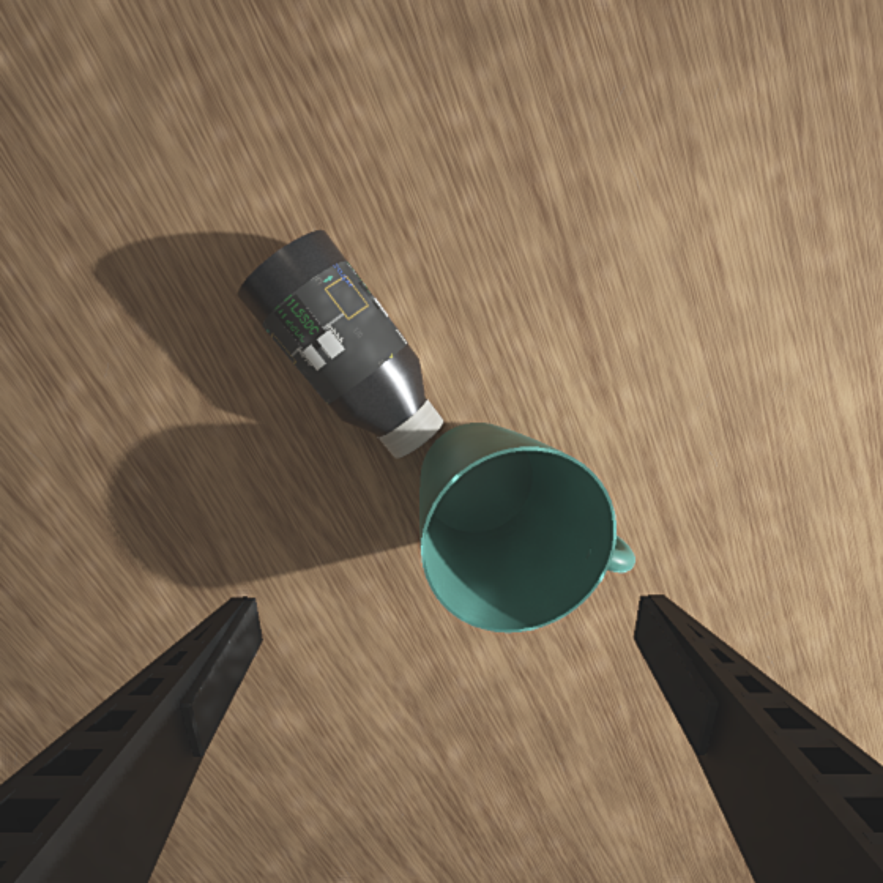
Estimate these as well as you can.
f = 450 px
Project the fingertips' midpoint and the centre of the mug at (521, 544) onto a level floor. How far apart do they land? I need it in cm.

around 3.6 cm

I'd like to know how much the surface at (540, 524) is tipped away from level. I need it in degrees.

around 84 degrees

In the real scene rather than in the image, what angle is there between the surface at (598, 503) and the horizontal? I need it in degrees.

around 87 degrees

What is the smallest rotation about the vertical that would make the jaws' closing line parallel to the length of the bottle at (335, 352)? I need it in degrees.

around 54 degrees

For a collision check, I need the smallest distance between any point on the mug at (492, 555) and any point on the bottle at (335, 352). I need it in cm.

around 0.8 cm

